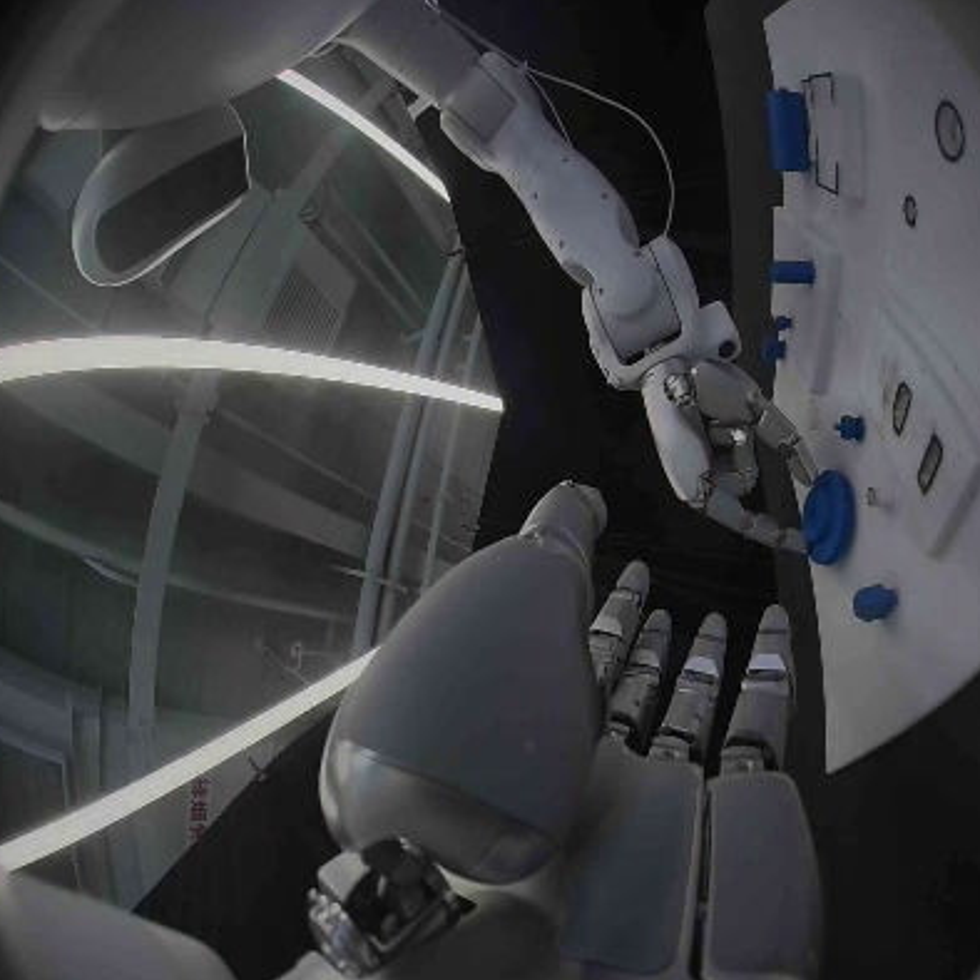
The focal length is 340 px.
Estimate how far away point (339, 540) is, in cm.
203.9
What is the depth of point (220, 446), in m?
1.502
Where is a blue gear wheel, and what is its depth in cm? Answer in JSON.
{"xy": [829, 516], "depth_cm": 17.6}
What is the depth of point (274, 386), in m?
1.753
